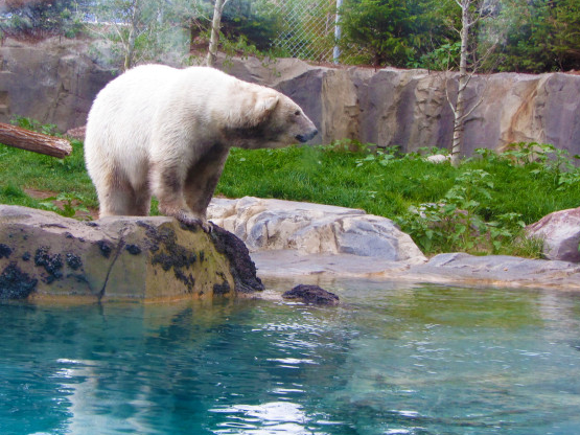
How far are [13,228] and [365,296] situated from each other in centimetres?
249

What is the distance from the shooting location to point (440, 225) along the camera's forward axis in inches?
335

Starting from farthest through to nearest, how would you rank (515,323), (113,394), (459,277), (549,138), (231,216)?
(549,138) > (231,216) > (459,277) > (515,323) > (113,394)

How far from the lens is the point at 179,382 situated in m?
3.25

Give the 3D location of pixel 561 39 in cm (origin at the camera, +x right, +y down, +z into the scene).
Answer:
(416, -273, 1204)

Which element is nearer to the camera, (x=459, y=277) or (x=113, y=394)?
(x=113, y=394)

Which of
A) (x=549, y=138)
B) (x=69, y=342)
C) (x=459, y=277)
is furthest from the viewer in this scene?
(x=549, y=138)

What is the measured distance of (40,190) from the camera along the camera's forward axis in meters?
9.17

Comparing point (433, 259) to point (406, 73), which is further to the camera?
point (406, 73)

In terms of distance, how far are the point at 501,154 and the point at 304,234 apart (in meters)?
4.45

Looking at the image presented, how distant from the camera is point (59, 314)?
441 cm

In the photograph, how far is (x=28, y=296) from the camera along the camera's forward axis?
4803mm

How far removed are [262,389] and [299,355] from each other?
642 millimetres

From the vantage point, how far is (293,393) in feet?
10.4

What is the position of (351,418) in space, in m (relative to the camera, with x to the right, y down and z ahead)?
(0.22, 0.73, 2.90)

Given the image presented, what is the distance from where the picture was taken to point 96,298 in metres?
4.88

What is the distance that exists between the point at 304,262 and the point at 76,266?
273cm

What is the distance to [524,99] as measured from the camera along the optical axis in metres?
11.5

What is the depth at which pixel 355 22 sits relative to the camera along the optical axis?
12581 millimetres

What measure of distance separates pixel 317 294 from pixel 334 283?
1.05 m

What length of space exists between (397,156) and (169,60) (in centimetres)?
374

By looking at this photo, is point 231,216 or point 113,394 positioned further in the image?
point 231,216

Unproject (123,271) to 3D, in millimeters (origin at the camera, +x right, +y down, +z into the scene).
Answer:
(-1056, 341, 4969)
